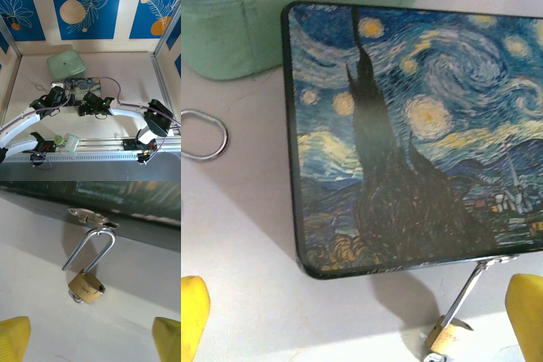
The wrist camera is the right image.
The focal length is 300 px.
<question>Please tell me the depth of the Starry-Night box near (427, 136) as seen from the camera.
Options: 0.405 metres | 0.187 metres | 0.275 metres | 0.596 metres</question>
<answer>0.187 metres</answer>
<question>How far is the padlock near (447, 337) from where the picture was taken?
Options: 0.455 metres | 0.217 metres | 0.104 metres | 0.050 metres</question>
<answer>0.217 metres</answer>
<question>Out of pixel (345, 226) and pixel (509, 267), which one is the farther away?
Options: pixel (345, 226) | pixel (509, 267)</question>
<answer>pixel (509, 267)</answer>
